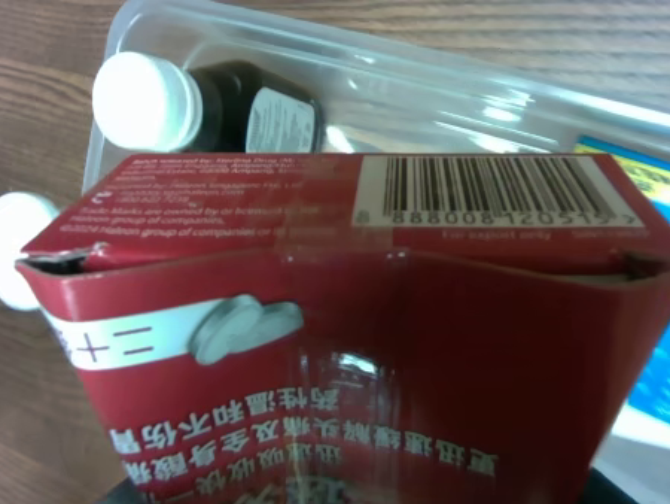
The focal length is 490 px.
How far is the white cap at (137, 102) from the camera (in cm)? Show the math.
True size ~ 3.4 cm
Endpoints: (93, 102), (201, 102)
Size in pixels = 201 - 93 = 108 px
Distance = focal length * true size / size in pixels = 490 * 3.4 / 108 = 15.4 cm
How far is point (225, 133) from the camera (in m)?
0.18
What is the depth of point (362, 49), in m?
0.24
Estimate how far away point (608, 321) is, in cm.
4.9
